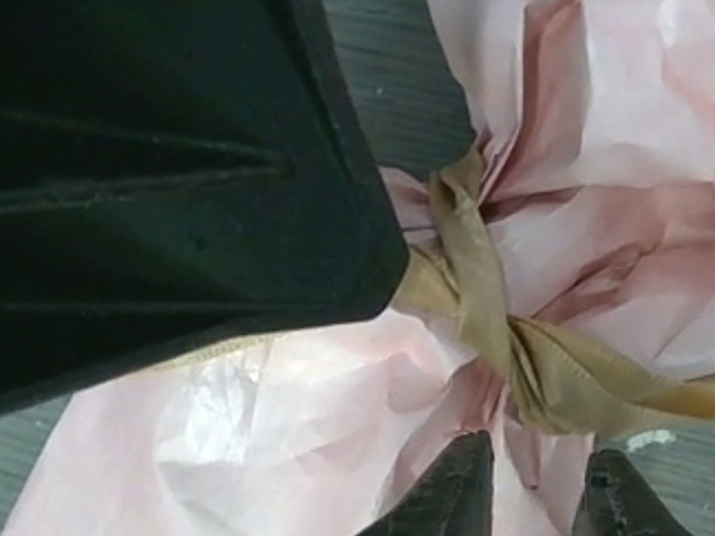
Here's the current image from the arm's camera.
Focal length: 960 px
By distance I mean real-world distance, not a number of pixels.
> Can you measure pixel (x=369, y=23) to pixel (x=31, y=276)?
133 millimeters.
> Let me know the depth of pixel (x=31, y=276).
108 millimeters.
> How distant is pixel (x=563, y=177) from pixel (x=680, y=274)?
24 millimeters.
